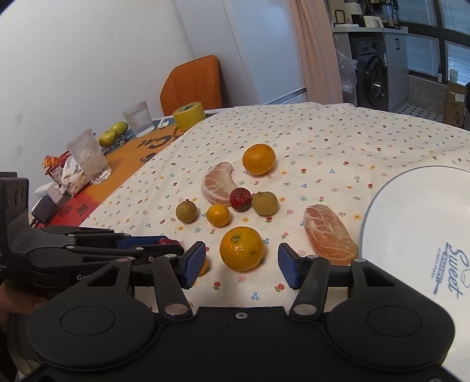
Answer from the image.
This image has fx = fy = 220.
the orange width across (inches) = 1.5
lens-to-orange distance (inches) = 7.0
